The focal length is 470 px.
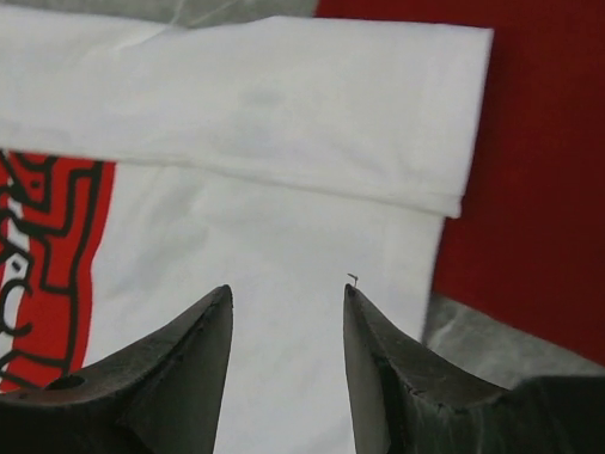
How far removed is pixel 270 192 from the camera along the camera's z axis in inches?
10.74

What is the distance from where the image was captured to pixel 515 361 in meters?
0.26

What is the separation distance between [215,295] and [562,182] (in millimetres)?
178

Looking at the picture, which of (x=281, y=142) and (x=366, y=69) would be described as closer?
(x=366, y=69)

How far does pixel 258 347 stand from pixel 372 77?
177 mm

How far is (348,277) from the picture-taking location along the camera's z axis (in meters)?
0.28

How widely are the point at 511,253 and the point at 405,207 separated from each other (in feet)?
0.19

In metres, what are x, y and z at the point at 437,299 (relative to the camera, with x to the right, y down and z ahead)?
(0.078, 0.042, 0.272)

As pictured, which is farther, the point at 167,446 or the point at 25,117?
the point at 25,117

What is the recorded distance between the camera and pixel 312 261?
0.29 metres

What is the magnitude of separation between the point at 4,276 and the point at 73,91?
0.14 m

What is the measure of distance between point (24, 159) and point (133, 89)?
9.9 cm

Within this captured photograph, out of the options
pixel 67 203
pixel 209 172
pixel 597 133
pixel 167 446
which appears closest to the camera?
pixel 167 446

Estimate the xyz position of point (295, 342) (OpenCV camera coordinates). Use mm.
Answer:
(-4, 73, 294)

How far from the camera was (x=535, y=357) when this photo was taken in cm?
26.2

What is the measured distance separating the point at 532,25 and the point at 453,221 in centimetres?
10.0

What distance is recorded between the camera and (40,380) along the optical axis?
339mm

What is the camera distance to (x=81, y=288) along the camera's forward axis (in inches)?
12.77

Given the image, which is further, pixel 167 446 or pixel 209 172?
pixel 209 172

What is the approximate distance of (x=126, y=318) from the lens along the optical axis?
12.58 inches

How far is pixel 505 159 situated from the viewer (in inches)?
9.01

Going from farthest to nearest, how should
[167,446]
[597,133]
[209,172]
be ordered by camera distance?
1. [209,172]
2. [597,133]
3. [167,446]

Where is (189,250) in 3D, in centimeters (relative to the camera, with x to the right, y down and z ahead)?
(-7.3, 1.5, 30.5)
